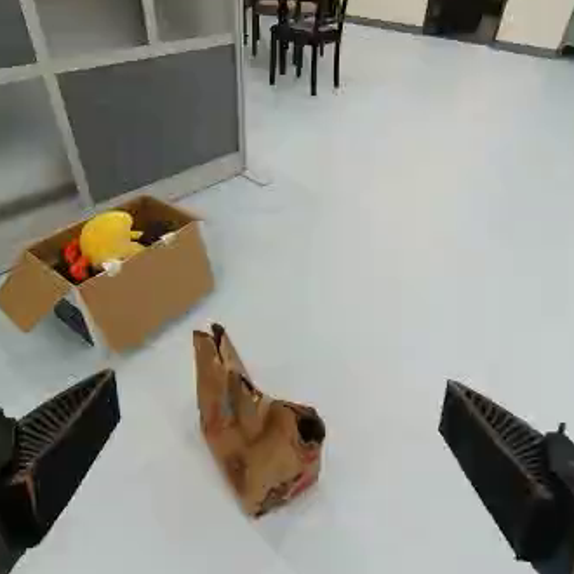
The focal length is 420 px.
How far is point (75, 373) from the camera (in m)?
1.238
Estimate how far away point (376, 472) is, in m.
1.024
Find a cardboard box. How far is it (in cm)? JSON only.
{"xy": [160, 284], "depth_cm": 129.2}
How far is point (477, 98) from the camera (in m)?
3.439
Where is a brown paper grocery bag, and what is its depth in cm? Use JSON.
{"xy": [265, 440], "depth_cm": 83.5}
